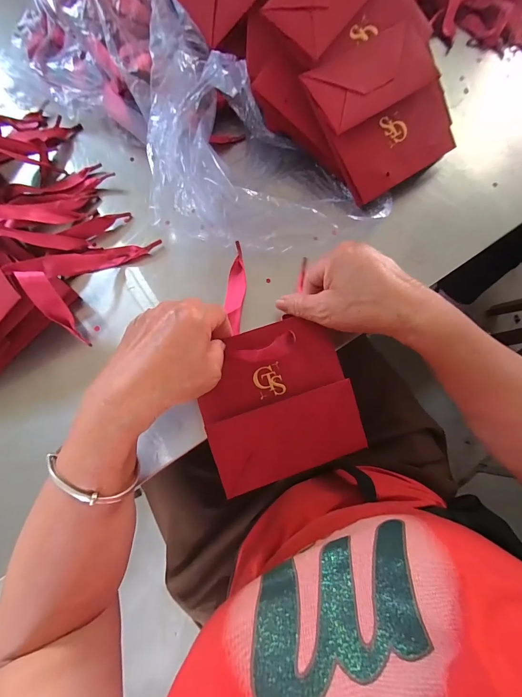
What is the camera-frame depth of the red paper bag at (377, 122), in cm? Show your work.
Edge pixels: (354, 43), (416, 174)
Physical size parallel to the image plane ≈ 15.6 cm
Size in the image = √((416 − 354)² + (174 − 43)²) = 145 px
Focal length ≈ 320 px
Depth = focal length × physical size / size in the image = 320 × 15.6 / 145 = 34.4 cm
